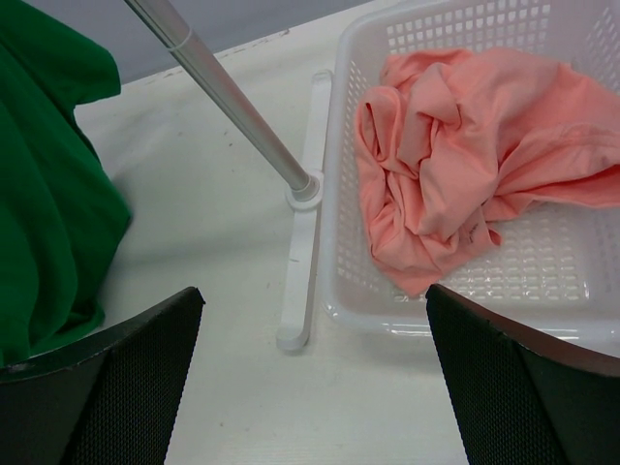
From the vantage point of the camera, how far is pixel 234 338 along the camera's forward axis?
44.2cm

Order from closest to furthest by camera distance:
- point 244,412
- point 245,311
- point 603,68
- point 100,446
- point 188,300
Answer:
1. point 100,446
2. point 188,300
3. point 603,68
4. point 244,412
5. point 245,311

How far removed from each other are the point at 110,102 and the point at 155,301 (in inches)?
16.96

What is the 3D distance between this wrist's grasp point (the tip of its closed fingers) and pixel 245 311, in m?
0.319

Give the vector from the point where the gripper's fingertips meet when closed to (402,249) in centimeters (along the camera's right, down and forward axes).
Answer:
(8.0, -0.8, 20.6)

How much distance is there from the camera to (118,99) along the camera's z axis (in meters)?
0.698

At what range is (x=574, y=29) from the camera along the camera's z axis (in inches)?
14.23

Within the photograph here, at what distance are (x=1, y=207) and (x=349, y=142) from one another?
356mm

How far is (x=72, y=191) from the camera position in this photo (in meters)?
0.482

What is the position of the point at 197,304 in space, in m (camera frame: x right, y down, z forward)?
(-0.046, 0.025, 0.144)

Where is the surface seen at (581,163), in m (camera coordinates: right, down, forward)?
(0.205, -0.059, 0.292)

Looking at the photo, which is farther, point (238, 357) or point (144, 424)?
point (238, 357)

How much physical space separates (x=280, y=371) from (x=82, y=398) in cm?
35.5

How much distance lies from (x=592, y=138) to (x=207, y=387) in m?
0.441

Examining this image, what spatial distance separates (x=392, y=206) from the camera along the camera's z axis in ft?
1.232

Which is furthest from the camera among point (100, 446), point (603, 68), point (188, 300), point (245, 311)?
point (245, 311)

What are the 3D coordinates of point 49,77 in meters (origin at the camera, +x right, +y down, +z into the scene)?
(-0.339, -0.204, 0.476)

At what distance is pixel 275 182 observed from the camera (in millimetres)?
503

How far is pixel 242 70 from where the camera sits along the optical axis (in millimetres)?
607

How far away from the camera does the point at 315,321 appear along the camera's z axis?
1.366 ft

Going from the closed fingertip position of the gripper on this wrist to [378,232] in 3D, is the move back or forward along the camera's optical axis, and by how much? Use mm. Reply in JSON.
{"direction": "forward", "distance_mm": 220}

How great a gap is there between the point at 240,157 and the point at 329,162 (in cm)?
22.0

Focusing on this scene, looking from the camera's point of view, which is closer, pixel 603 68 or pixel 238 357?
pixel 603 68

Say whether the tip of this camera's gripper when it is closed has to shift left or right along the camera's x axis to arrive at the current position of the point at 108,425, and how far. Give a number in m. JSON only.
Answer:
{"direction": "left", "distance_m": 0.044}

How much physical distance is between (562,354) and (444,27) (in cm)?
41.3

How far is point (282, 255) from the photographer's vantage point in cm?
46.0

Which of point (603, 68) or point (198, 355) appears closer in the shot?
point (603, 68)
